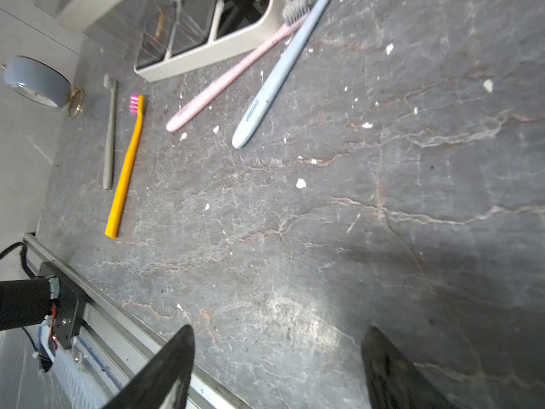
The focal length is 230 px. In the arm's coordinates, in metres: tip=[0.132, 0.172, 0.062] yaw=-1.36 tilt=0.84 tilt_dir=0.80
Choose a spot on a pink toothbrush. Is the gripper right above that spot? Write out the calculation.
Pink toothbrush: pixel (229, 76)
Where the gripper would land: (330, 310)
Offset right in the picture ≈ -0.089 m
Offset up in the picture ≈ 0.186 m
Picture right, in the arm's axes = (cos(yaw), sin(yaw)) = (cos(-1.36), sin(-1.36)) = (0.209, -0.978)
Picture up, in the arm's axes = (-sin(yaw), cos(yaw)) = (0.978, 0.209)
Move = offset right × picture right + offset up × picture up = -0.089 × (0.209, -0.978) + 0.186 × (0.978, 0.209) = (0.163, 0.126) m
Goal = tip + move = (0.132, 0.172) + (0.163, 0.126) = (0.295, 0.298) m
Distance to move = √(0.163² + 0.126²) = 0.206 m
Lined up (within 0.02 m)? 0.206 ≥ 0.02, so no
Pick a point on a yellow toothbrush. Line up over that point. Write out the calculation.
Yellow toothbrush: pixel (126, 166)
Where the gripper would land: (330, 310)
Offset right in the picture ≈ -0.266 m
Offset up in the picture ≈ 0.135 m
Picture right, in the arm's axes = (cos(yaw), sin(yaw)) = (cos(-1.36), sin(-1.36)) = (0.209, -0.978)
Picture up, in the arm's axes = (-sin(yaw), cos(yaw)) = (0.978, 0.209)
Move = offset right × picture right + offset up × picture up = -0.266 × (0.209, -0.978) + 0.135 × (0.978, 0.209) = (0.076, 0.288) m
Goal = tip + move = (0.132, 0.172) + (0.076, 0.288) = (0.208, 0.460) m
Distance to move = √(0.076² + 0.288²) = 0.298 m
Lined up to begin with (within 0.02 m)? 0.298 ≥ 0.02, so no
